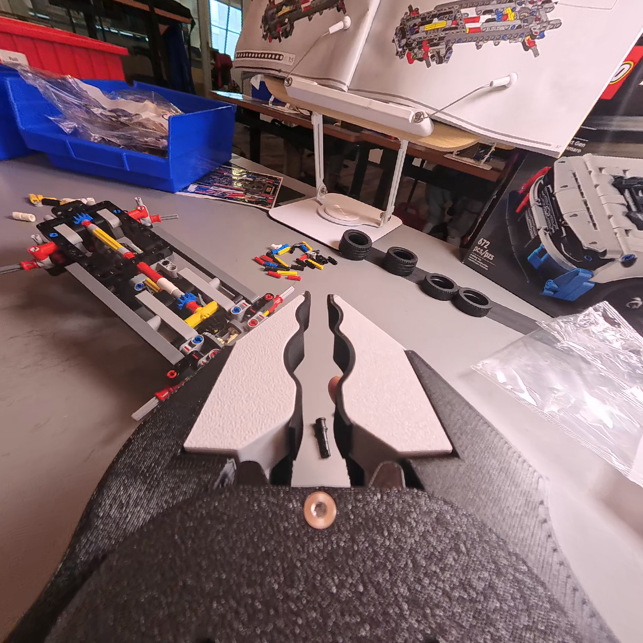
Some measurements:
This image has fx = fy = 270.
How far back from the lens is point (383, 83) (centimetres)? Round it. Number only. 31
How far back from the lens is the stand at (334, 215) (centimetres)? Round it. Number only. 46
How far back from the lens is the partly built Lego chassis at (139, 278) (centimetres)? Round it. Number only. 19
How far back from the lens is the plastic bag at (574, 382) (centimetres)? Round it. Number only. 24
